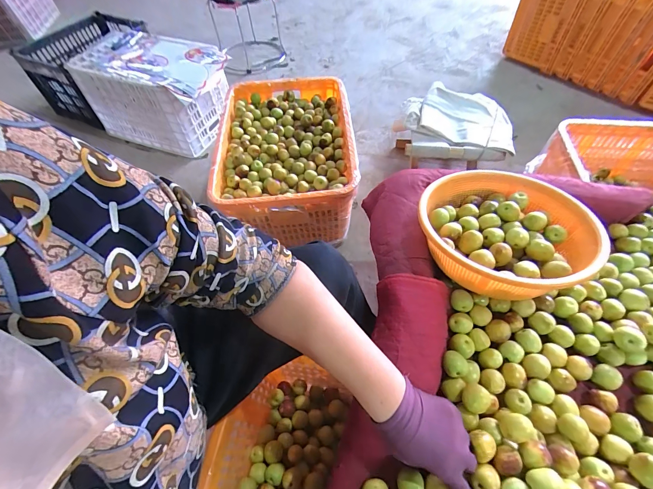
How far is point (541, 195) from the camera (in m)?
0.457
